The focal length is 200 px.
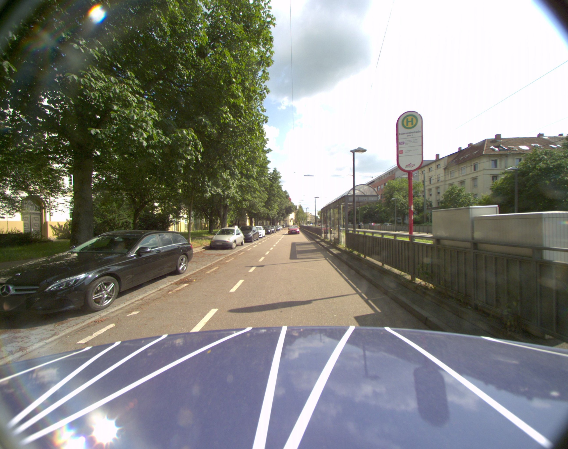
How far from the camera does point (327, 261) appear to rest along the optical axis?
8870 mm

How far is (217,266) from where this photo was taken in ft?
28.0

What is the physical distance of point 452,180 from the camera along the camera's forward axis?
49419 mm

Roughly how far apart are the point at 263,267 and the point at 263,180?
50.3ft

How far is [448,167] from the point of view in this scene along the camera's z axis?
5090 cm

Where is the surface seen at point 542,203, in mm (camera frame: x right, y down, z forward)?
(27582, -2457, 21412)

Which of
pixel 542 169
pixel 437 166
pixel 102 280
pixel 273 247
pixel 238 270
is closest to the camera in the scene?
pixel 102 280

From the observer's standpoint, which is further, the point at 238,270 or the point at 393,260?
the point at 238,270

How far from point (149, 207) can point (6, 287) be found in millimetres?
18228

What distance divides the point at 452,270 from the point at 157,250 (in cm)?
670

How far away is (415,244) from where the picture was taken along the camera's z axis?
14.4 ft

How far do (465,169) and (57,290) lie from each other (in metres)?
64.1

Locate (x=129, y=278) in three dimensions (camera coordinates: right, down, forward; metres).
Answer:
(-3.53, 1.18, 4.53)

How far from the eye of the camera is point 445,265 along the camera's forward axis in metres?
3.21

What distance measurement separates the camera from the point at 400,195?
42.9 meters

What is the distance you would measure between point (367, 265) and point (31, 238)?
78.9ft

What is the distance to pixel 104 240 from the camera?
5297mm

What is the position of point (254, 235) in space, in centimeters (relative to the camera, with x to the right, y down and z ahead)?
(-291, 87, 1919)

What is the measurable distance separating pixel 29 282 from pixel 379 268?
7.64 metres

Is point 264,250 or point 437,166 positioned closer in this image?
point 264,250

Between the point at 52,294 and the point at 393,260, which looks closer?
the point at 52,294

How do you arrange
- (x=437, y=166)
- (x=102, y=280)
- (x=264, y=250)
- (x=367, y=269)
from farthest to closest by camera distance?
(x=437, y=166)
(x=264, y=250)
(x=367, y=269)
(x=102, y=280)

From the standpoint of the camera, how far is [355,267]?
6797 mm
